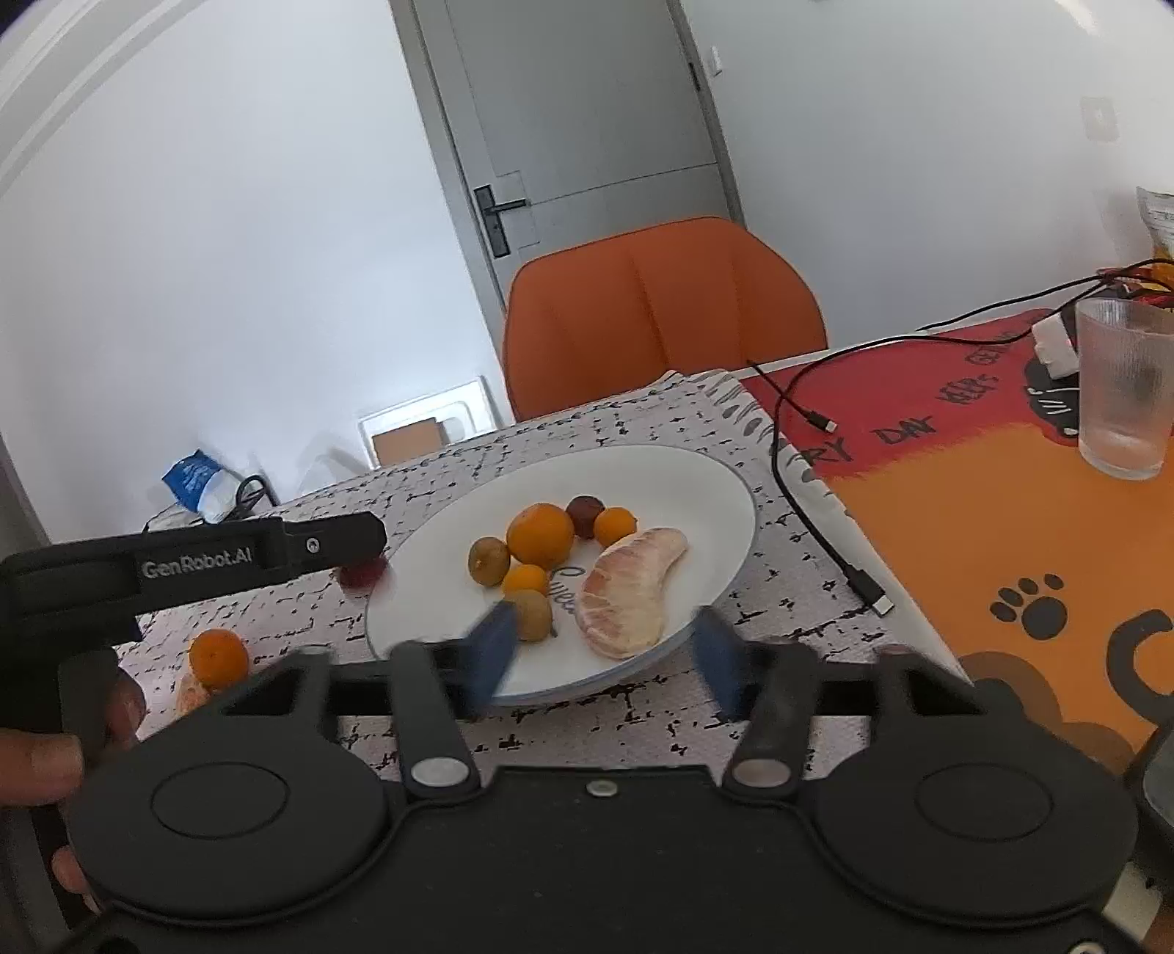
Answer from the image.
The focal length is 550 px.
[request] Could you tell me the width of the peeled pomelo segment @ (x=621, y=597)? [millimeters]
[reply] 38 mm
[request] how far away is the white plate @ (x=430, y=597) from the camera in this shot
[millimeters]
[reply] 297 mm
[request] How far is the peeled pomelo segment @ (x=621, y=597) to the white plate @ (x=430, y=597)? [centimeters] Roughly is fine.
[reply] 12 cm
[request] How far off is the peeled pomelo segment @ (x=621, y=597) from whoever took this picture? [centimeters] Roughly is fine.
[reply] 25 cm
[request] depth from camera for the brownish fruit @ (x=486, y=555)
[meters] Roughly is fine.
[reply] 0.31 m
